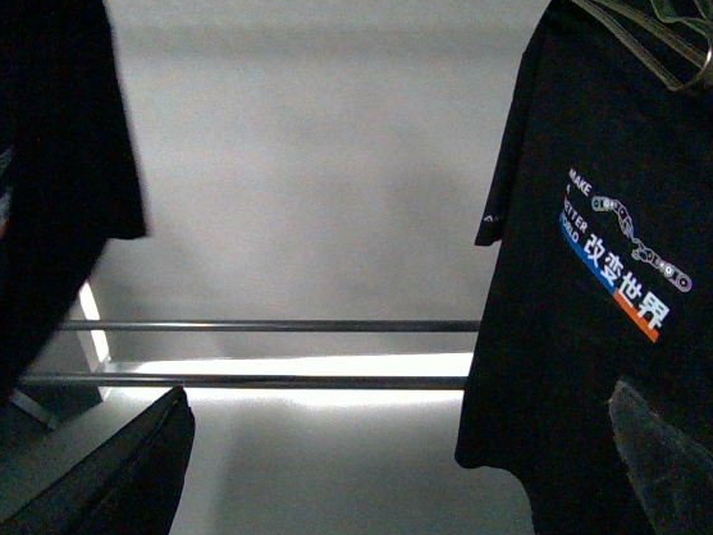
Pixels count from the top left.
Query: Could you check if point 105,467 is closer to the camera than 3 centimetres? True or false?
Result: False.
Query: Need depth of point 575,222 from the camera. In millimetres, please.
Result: About 586 millimetres.
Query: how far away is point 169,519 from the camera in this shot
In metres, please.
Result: About 0.088 metres.
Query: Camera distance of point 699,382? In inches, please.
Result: About 16.5 inches.
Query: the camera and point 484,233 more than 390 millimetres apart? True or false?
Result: True.
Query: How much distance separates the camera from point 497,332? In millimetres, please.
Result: About 749 millimetres.
